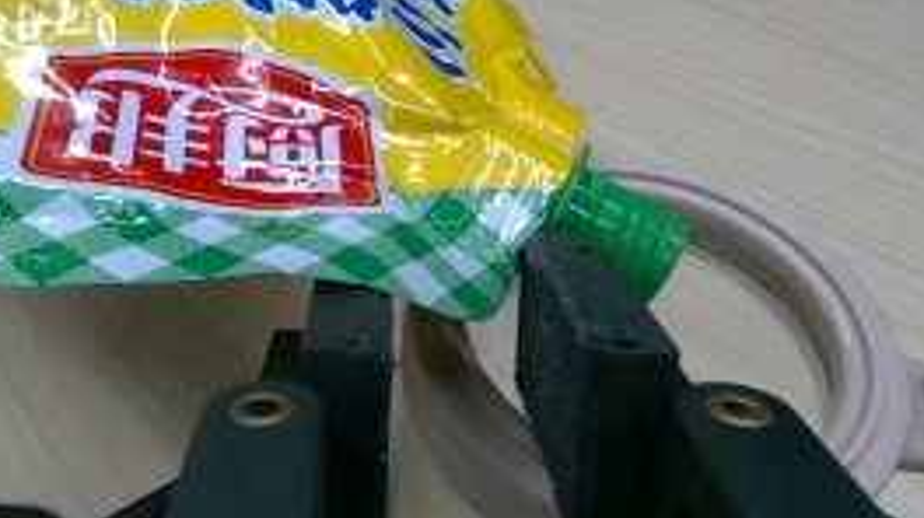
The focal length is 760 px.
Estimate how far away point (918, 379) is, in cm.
11.9
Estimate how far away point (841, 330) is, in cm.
12.3
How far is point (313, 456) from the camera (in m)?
0.06
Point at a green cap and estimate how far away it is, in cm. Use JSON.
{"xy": [603, 215], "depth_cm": 9.8}
